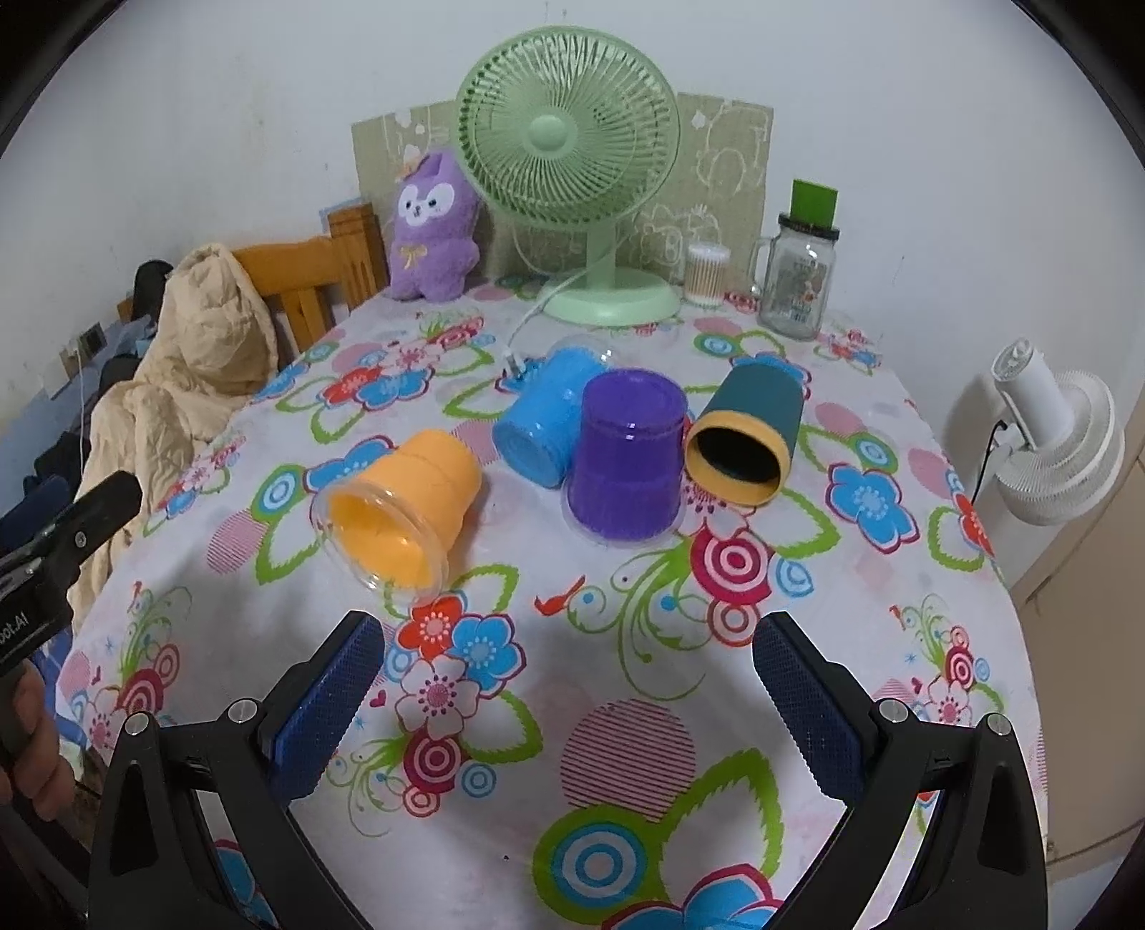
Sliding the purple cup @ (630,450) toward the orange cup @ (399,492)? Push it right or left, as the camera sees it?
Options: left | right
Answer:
left
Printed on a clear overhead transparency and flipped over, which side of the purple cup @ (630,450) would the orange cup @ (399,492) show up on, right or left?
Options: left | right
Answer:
right
